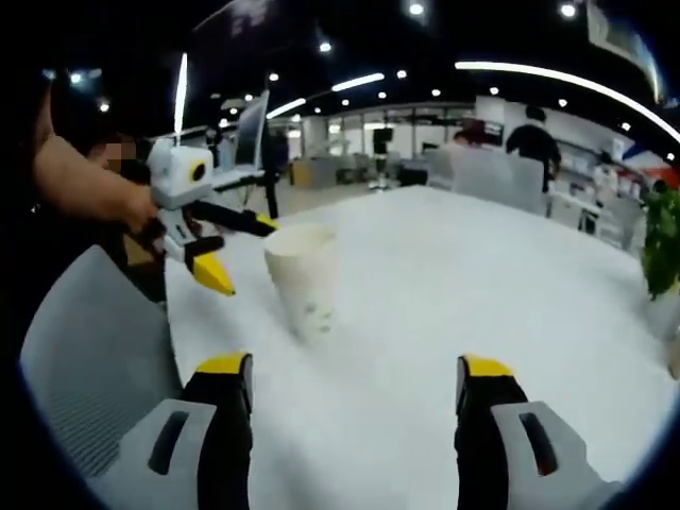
Operator: Distance of the cup @ (303, 274) from the lens (metres)? No need to be exact. Leave out the unit.
Robot: 0.19
Operator: what depth is pixel (310, 130) at
Use metres. No need to be exact. Leave out the unit.
Robot: 5.28
Operator: Depth estimate for pixel (278, 87), please. Use metres. No need to be exact. Leave out the unit.
Robot: 3.87
Operator: How far does pixel (276, 405) lie from the point of view of this shot (metres)? No need to be exact. Leave out the unit.
Robot: 0.16
